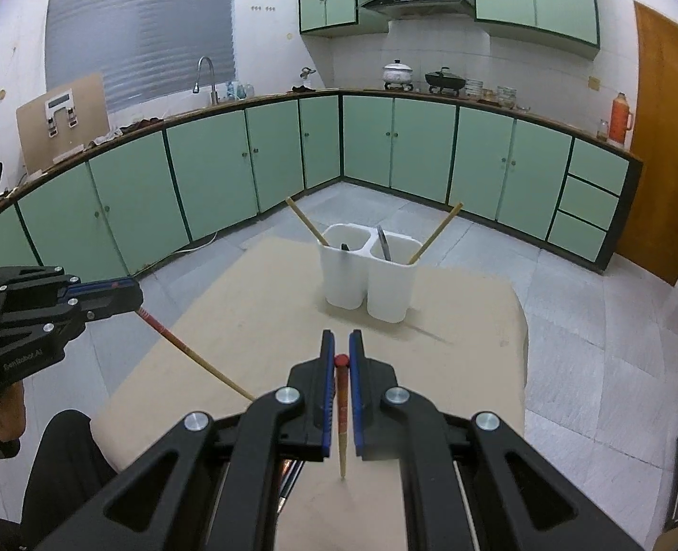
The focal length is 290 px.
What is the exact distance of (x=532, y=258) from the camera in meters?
1.462

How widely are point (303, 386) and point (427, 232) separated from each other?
1.733 m

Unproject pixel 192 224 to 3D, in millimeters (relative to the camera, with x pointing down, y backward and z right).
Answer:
(-291, -1526, -852)

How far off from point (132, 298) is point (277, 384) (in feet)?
0.879

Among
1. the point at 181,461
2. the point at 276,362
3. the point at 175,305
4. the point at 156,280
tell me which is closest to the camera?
the point at 181,461

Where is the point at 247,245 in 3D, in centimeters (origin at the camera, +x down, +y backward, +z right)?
(-17.4, -162.9, -52.7)

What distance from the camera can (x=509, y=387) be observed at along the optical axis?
350 millimetres

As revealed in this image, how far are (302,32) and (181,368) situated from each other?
2.751m

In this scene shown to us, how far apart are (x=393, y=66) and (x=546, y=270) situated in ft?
5.786

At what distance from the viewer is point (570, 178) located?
1.203m

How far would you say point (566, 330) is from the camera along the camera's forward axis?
40.15 inches

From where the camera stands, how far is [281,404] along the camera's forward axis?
0.239 feet

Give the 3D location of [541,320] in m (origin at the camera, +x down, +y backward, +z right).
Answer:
(0.211, -1.083, 0.919)

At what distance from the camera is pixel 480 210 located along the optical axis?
1.733 meters

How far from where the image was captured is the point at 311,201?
2.090 m

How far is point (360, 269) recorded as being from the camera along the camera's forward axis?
432 mm

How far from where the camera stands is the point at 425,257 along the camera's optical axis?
58.95 inches

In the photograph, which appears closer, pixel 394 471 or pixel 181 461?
pixel 181 461

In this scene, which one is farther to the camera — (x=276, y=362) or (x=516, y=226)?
(x=516, y=226)

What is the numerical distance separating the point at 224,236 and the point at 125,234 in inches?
25.24

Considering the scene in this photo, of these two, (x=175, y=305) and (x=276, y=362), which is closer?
(x=276, y=362)

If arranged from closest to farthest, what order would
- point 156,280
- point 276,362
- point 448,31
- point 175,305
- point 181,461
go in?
1. point 181,461
2. point 276,362
3. point 175,305
4. point 156,280
5. point 448,31

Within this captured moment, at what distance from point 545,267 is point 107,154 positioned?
2.391 metres
